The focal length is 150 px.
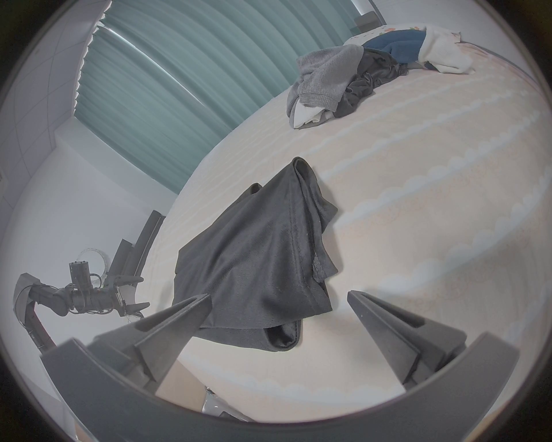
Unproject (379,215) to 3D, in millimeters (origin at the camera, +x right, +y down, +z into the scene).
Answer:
(96, -6, 121)

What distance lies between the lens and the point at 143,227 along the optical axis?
1.957 m

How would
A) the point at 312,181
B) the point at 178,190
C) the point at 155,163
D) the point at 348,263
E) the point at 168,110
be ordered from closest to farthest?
the point at 348,263 → the point at 312,181 → the point at 168,110 → the point at 155,163 → the point at 178,190

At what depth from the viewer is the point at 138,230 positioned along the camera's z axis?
6.252 ft

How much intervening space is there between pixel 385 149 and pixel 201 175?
94.2 cm

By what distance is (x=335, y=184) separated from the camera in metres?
0.171

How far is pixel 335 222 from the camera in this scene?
5.80 inches

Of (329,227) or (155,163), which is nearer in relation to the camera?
(329,227)

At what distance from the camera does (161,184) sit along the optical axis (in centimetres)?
212.5

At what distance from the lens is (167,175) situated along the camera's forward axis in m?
1.987

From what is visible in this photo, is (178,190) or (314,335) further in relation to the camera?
(178,190)

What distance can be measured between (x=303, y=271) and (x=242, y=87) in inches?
65.18

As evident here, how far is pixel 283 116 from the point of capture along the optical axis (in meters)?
0.459

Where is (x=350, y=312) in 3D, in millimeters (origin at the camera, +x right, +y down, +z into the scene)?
(58, 70, 98)

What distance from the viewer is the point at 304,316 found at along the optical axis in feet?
0.351

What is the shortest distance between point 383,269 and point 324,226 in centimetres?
6.7

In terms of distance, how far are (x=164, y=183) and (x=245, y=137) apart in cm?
230.2

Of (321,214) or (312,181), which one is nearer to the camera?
(321,214)

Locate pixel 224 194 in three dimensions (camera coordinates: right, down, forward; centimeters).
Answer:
(-13.8, -7.3, 38.9)

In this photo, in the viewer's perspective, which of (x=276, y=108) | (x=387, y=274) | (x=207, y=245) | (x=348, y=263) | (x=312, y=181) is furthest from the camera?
(x=276, y=108)

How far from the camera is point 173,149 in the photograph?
5.354 feet

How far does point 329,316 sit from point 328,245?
0.064m

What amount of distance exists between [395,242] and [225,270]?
0.596ft
